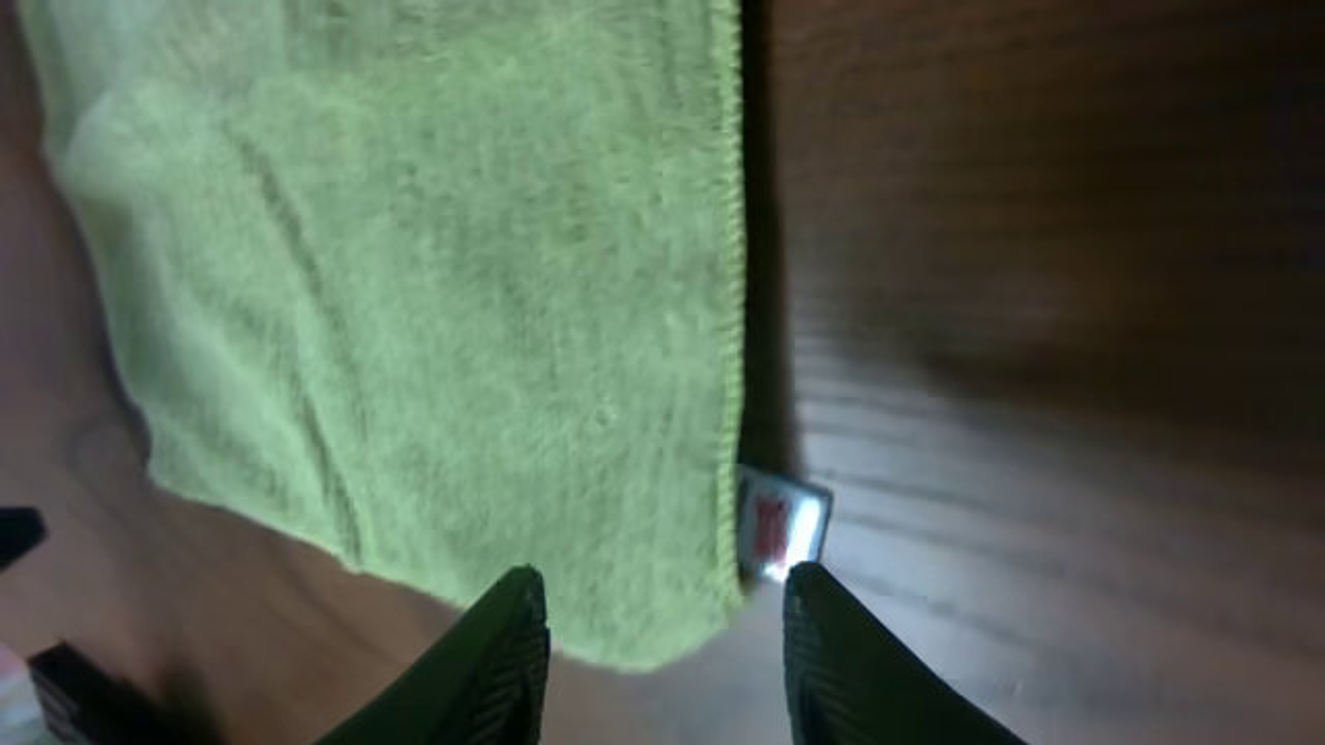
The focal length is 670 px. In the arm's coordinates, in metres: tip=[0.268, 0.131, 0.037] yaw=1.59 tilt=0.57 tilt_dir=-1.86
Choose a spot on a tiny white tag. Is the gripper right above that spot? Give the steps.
Tiny white tag: at (781, 516)
Spot straight below the gripper: (789, 484)
Error right in the image ≈ -0.001 m
Error up in the image ≈ -0.008 m
Image right, in the arm's axes = (cos(yaw), sin(yaw)) = (cos(1.59), sin(1.59)) = (-0.019, 1.000)
Image up, in the arm's axes = (-sin(yaw), cos(yaw)) = (-1.000, -0.019)
Move = error right × image right + error up × image up = -0.001 × (-0.019, 1.000) + (-0.008) × (-1.000, -0.019) = (0.008, -0.001) m
Target = tip + move = (0.268, 0.131) + (0.008, -0.001) = (0.276, 0.130) m
Length of the move = √(0.008² + (-0.001)²) = 0.008 m
Lined up (within 0.02 m)? 0.008 < 0.02, so yes
